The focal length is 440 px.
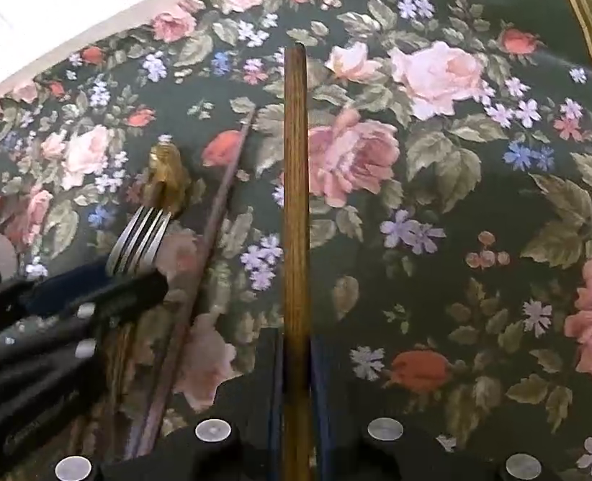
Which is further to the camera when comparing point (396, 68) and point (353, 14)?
point (353, 14)

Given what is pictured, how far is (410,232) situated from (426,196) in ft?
0.07

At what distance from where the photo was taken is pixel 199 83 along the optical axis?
11.81 inches

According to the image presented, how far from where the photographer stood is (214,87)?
292 millimetres

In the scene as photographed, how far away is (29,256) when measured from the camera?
302 millimetres

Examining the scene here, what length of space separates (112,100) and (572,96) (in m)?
0.33

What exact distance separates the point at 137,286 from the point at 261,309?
0.194 feet

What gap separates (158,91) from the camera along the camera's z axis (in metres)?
0.32

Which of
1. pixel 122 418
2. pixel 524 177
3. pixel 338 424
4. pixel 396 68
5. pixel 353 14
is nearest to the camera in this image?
pixel 338 424

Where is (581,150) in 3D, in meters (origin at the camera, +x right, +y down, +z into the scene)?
(0.142, -0.044, 0.185)

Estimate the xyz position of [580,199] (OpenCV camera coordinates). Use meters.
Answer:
(0.132, -0.019, 0.175)

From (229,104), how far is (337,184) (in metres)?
0.10

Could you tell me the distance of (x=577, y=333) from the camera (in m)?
0.16

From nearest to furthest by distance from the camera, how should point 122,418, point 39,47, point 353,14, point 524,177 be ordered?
point 524,177, point 122,418, point 353,14, point 39,47

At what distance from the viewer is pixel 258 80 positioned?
27.9cm

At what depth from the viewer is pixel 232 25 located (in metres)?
0.30

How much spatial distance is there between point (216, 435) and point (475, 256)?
145 millimetres

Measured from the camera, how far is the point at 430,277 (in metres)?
0.19

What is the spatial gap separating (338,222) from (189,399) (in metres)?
0.12

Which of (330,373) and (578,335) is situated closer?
(330,373)

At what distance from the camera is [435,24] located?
0.24 metres

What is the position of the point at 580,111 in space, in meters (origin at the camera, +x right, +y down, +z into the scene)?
(0.149, -0.066, 0.191)

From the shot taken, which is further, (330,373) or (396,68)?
(396,68)
